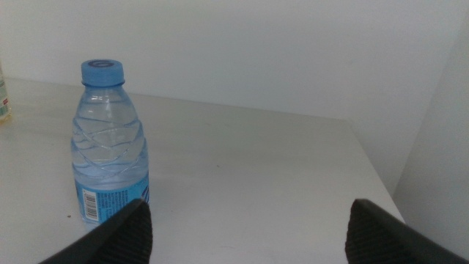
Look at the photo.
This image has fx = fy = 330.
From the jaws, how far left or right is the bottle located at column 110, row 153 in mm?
112 mm to the left.

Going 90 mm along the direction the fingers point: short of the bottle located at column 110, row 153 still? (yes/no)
Yes.

